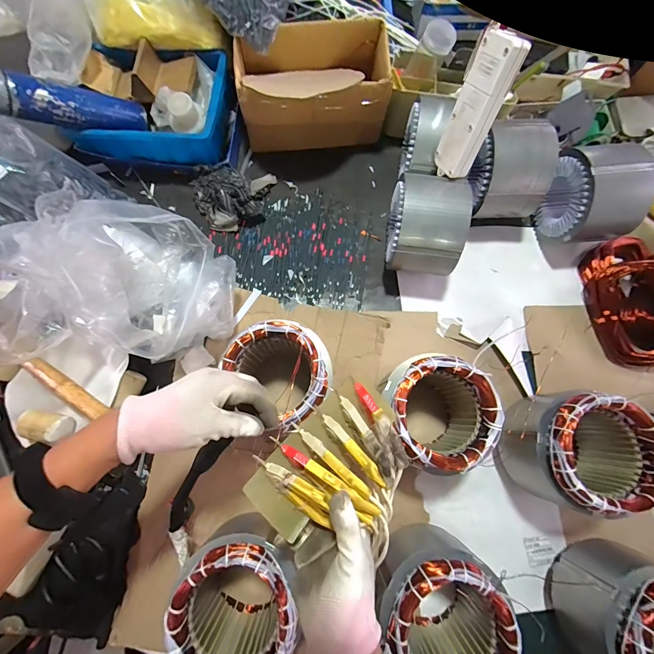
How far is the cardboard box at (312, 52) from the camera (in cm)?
66.4
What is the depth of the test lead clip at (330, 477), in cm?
34.2
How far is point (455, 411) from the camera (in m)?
0.422
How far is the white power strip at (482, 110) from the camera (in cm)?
47.8
